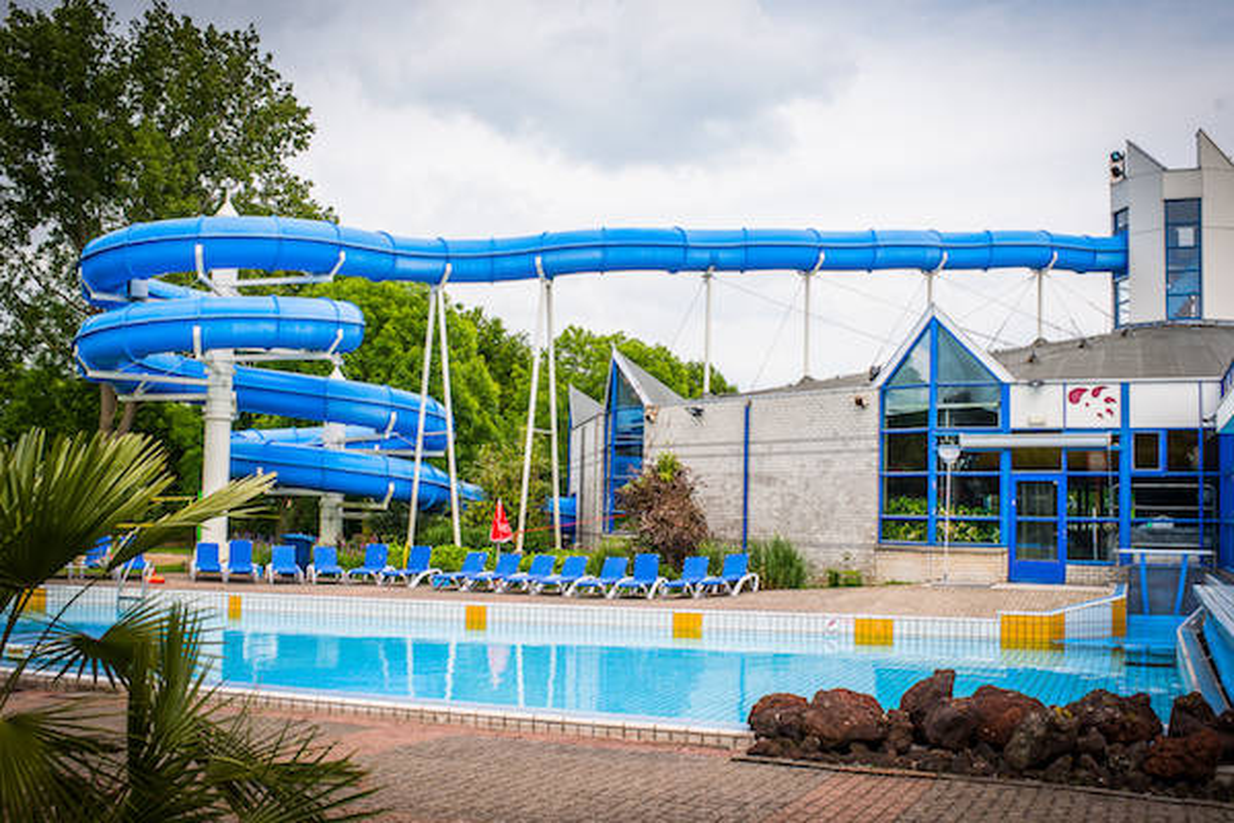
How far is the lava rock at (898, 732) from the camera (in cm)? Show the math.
Edges: (898, 708), (898, 755)
Actual size ≈ 28.9 cm
Apparent size = 755 − 708 = 47 px
Focal length ≈ 1060 px
Distance = focal length × actual size ÷ apparent size = 1060 × 28.9 ÷ 47 = 651.8 cm
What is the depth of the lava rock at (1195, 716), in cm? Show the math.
Edges: (1169, 718), (1216, 718)
Actual size ≈ 28.3 cm
Apparent size = 1216 − 1169 = 47 px
Distance = focal length × actual size ÷ apparent size = 1060 × 28.3 ÷ 47 = 638.3 cm
